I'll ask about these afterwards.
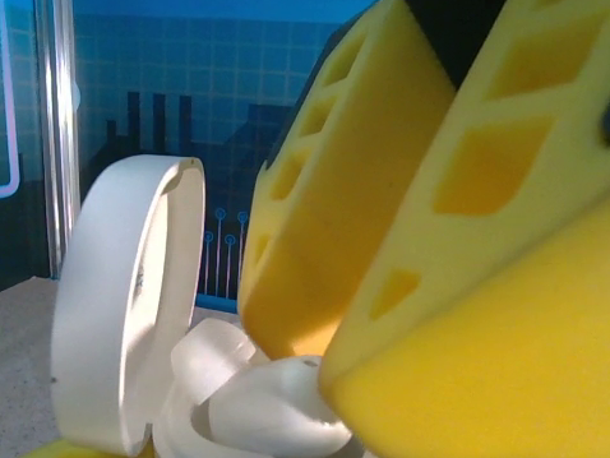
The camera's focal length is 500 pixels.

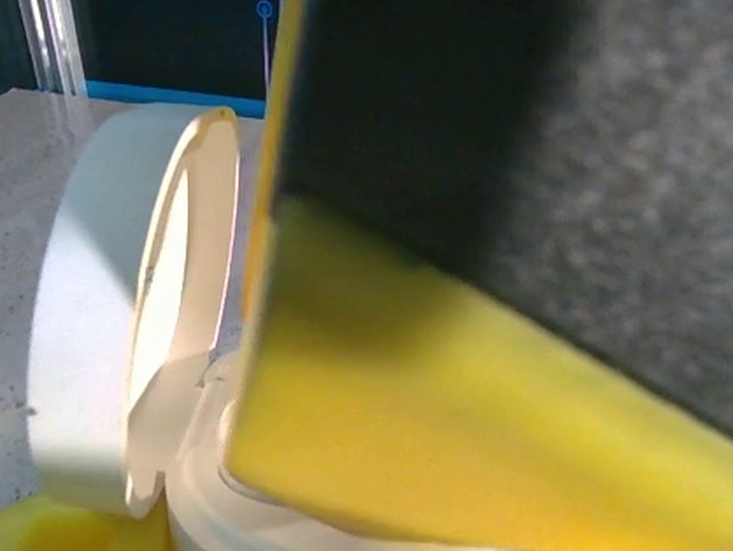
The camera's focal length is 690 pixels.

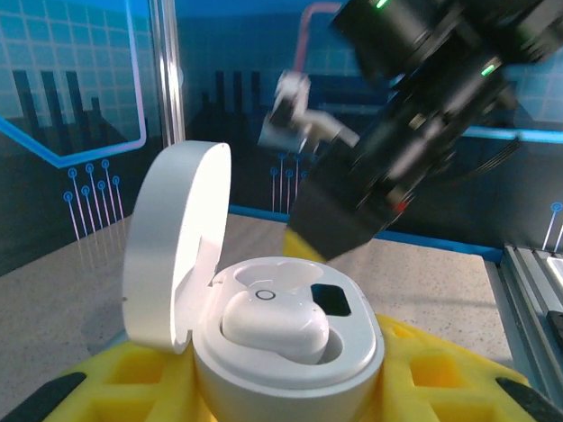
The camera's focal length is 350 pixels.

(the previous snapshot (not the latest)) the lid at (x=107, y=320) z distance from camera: 2.0 inches.
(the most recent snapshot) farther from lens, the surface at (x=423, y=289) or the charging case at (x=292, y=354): The surface at (x=423, y=289).
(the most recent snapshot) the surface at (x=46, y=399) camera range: 2.1 inches.
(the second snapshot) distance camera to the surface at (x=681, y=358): 1.3 inches.
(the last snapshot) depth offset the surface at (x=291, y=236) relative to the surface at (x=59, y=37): -13.4 inches.
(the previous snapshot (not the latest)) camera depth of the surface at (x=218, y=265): 3.9 inches.
